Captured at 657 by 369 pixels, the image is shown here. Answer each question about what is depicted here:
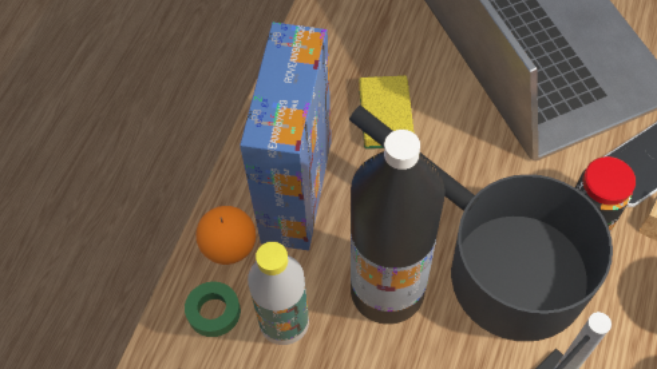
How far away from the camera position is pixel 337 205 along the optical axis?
3.420 feet

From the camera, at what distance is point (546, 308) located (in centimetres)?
96.2

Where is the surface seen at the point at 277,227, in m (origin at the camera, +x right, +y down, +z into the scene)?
(-0.058, 0.050, 0.972)

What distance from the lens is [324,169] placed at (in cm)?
105.4

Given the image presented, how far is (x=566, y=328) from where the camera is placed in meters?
0.952

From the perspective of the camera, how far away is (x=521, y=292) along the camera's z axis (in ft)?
3.194

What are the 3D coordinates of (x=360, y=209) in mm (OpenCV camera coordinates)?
(29, 23, 769)

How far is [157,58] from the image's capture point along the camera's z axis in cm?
213.3

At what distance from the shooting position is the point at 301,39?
2.938 feet

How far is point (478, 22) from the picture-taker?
0.974 m

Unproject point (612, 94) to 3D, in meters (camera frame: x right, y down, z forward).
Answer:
(0.376, -0.120, 1.105)

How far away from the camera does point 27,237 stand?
1890mm
